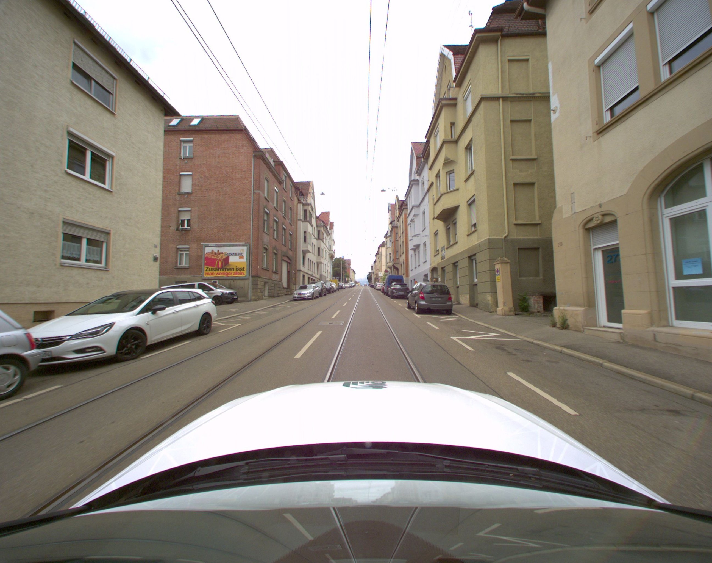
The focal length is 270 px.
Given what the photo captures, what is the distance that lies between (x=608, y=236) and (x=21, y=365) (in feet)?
39.5

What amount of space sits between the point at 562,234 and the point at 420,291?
6.26 m

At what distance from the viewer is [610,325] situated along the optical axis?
6984 mm

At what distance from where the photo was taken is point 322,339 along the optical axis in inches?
280

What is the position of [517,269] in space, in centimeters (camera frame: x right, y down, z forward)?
(748, -48, 1272)

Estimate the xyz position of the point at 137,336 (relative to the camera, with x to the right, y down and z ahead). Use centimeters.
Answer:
(-473, 119, 565)

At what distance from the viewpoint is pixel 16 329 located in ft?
12.7

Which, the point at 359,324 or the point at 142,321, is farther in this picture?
the point at 359,324

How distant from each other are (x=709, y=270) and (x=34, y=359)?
1149 centimetres

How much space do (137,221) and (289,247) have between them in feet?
69.6

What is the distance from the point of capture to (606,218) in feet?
22.2

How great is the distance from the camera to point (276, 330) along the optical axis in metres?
8.38

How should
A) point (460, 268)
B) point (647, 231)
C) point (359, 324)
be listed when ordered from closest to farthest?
point (647, 231), point (359, 324), point (460, 268)

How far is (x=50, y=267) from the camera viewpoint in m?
7.57

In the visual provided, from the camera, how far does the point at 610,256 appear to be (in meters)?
7.06

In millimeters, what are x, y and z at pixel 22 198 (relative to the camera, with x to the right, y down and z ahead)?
(-8844, -2088, 6955)

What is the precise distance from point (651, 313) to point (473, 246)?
362 inches

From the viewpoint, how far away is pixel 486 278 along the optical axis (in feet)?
43.0

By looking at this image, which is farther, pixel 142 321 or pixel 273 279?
pixel 273 279

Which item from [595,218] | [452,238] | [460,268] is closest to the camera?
[595,218]

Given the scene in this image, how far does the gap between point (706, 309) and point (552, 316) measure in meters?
3.41

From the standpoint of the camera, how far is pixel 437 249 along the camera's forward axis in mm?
22781

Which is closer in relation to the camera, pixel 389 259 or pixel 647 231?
pixel 647 231
